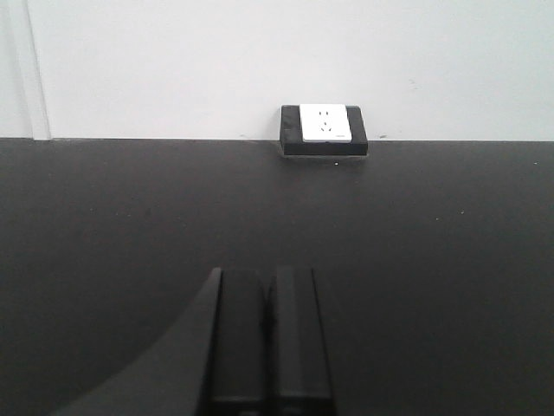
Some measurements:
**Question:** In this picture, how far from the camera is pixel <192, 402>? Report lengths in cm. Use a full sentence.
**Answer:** From where the picture was taken, pixel <192, 402> is about 6.8 cm away.

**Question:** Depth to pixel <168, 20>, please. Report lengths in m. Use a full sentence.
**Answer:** Pixel <168, 20> has a depth from the camera of 0.702 m.

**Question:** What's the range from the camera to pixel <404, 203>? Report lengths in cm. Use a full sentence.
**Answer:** Measured from the camera, pixel <404, 203> is 57.5 cm away.

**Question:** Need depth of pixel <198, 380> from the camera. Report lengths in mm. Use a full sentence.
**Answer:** The distance between the lens and pixel <198, 380> is 73 mm.

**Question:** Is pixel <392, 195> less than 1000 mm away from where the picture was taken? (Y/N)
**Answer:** Y

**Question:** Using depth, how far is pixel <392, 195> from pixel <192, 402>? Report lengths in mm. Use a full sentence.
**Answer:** Pixel <392, 195> and pixel <192, 402> are 563 mm apart.

